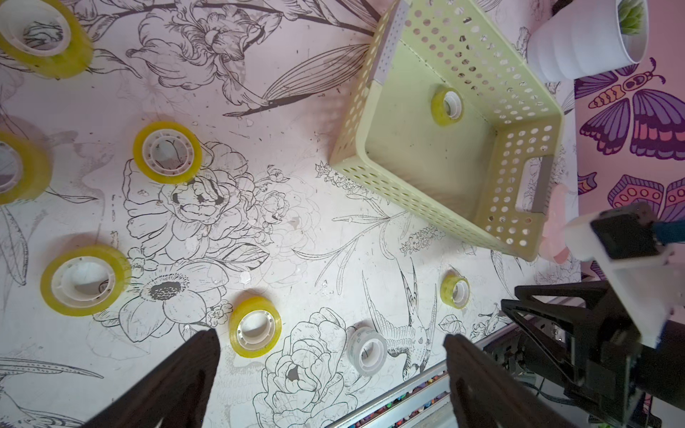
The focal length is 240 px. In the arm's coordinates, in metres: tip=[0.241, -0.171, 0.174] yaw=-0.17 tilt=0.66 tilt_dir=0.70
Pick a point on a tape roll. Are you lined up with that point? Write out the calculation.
Tape roll: at (84, 280)
Going straight down, the gripper lands at: (261, 267)
Error right in the image ~ -0.135 m
Error up in the image ~ 0.002 m
Image right, in the arm's axes = (cos(yaw), sin(yaw)) = (cos(-0.17), sin(-0.17)) = (0.986, -0.169)
Image up, in the arm's axes = (-sin(yaw), cos(yaw)) = (0.169, 0.986)
Move = error right * image right + error up * image up = -0.135 * (0.986, -0.169) + 0.002 * (0.169, 0.986) = (-0.133, 0.025) m
New position = tip + move = (0.241, -0.171) + (-0.133, 0.025) = (0.108, -0.146) m
Distance to move = sqrt((-0.133)**2 + 0.025**2) = 0.135 m
Lined up (within 0.02 m)? 0.135 >= 0.02, so no
